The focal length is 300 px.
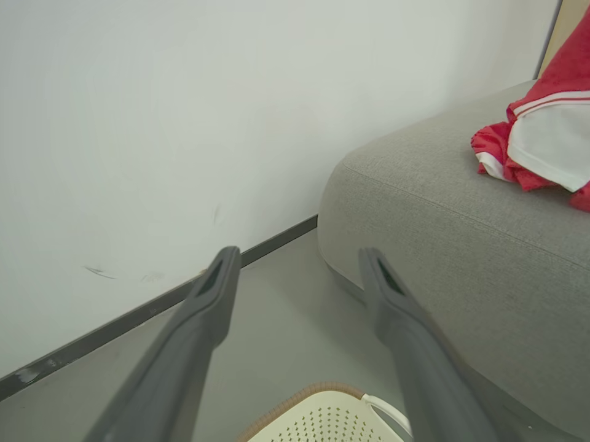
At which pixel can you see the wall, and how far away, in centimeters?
[96,123], 50.1 centimeters

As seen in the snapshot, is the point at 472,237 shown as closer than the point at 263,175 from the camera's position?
Yes

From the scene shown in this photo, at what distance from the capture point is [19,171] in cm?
46.7

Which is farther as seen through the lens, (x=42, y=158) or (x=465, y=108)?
(x=465, y=108)

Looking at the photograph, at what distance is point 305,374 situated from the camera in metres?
0.59

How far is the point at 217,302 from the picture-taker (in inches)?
3.19

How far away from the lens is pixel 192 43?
1.737ft

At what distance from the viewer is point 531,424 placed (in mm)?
440

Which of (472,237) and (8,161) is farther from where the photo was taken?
(8,161)

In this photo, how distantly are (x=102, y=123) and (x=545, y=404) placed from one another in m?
0.78

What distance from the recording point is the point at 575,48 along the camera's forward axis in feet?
1.09

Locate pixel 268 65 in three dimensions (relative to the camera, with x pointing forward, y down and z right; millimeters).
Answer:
(635, -332, -55)

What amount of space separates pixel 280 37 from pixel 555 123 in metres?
0.52

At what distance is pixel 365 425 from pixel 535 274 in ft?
0.95

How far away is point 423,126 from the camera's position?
0.62 m

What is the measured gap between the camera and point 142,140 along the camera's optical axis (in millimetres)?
557

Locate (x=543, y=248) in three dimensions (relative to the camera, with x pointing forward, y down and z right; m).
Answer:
(0.341, 0.033, 0.294)

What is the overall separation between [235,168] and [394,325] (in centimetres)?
66.4
